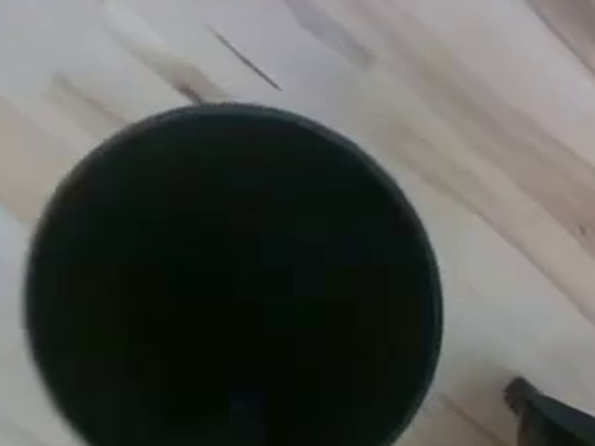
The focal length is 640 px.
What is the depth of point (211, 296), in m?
0.119
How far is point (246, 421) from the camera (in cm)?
9.7
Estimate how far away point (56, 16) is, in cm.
22.6
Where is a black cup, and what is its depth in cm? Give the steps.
Pixel: (235, 306)
Opposite edges: (33, 248), (439, 349)
Apparent size = √((439 - 33)² + (349 - 248)²) = 418 px
True size ≈ 7.6 cm
Distance = focal length × true size / apparent size = 640 × 7.6 / 418 = 11.6 cm
